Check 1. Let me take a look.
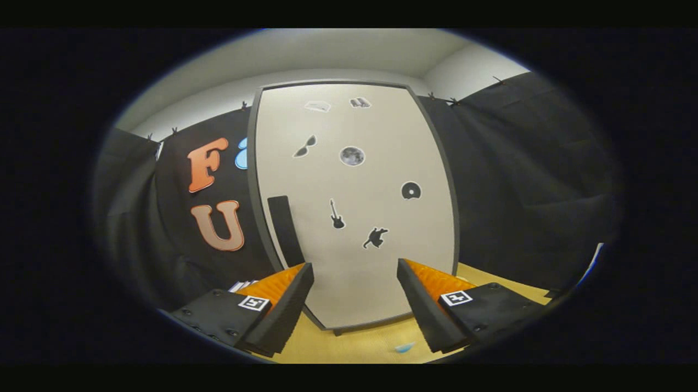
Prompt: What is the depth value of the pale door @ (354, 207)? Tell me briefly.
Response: From the viewpoint of this photo, the pale door @ (354, 207) is 30.0 cm away.

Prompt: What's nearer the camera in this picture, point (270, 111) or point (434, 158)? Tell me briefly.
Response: Between point (270, 111) and point (434, 158), the one more in the foreground is point (270, 111).

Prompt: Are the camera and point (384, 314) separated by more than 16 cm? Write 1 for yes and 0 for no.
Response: 1

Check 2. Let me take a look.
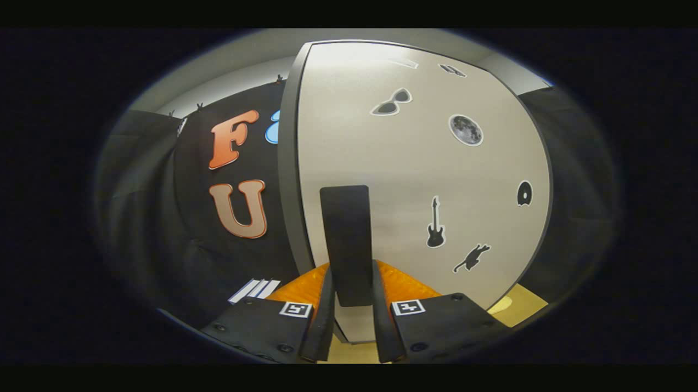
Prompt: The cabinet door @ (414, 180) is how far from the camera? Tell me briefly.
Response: The cabinet door @ (414, 180) has a depth from the camera of 15.6 cm.

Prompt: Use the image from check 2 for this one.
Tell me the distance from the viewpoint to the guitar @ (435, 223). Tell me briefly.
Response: Seen from the camera, the guitar @ (435, 223) lies at a depth of 16.3 cm.

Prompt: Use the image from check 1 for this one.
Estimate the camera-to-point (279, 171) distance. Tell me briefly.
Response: The estimated depth of point (279, 171) from the camera is 28.1 cm.

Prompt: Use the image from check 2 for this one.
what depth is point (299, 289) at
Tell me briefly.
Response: The camera is separated from point (299, 289) by 9.8 cm.

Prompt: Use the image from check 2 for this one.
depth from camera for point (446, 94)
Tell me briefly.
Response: Point (446, 94) has a depth from the camera of 14.6 cm.

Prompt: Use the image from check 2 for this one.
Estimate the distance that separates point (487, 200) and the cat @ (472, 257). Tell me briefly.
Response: Going straight from point (487, 200) to the cat @ (472, 257) covers 8.2 cm.

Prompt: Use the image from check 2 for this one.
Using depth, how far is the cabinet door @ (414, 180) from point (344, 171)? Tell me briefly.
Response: The Euclidean distance from the cabinet door @ (414, 180) to point (344, 171) measures 6.4 cm.

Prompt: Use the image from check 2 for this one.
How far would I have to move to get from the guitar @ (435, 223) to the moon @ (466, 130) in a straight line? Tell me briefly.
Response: The direct distance between the guitar @ (435, 223) and the moon @ (466, 130) works out to 11.9 cm.

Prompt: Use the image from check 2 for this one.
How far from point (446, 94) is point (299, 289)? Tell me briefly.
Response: Taking depth into account, point (299, 289) and point (446, 94) are 24.6 cm apart.

